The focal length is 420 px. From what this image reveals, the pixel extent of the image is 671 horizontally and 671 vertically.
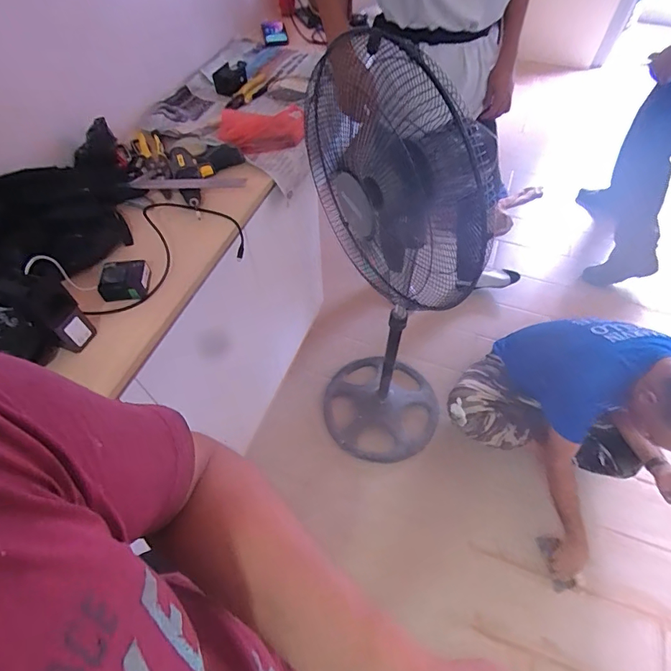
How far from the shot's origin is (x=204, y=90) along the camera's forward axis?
4.271 feet

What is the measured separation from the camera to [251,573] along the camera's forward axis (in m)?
0.319

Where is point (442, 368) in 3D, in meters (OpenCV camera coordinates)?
(0.467, 0.145, 1.835)

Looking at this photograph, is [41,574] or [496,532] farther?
[496,532]

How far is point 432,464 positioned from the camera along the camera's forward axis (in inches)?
57.44

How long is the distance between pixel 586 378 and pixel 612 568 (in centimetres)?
65.7

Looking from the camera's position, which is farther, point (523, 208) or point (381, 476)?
point (523, 208)

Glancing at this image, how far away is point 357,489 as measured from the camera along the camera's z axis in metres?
1.453

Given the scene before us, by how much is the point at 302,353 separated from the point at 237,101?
1049mm

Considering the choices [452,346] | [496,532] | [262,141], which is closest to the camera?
[262,141]

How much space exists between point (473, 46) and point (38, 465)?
4.148 feet

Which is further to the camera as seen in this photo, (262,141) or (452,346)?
(452,346)

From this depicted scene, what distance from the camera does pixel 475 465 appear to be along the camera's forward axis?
1.397m

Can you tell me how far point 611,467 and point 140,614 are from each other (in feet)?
4.856

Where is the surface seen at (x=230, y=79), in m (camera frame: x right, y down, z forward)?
(-0.310, -0.755, 1.242)

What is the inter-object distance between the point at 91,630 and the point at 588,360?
130.7 centimetres

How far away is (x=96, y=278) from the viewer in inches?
30.38

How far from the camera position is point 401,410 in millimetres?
1598

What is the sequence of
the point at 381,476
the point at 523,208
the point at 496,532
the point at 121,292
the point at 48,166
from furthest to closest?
1. the point at 523,208
2. the point at 381,476
3. the point at 496,532
4. the point at 48,166
5. the point at 121,292

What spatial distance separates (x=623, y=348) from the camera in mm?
1110

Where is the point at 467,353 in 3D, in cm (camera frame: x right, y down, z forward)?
(57.4, 8.0, 183.7)

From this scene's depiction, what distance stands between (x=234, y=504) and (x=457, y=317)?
5.419ft

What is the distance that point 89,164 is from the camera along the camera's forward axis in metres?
0.924
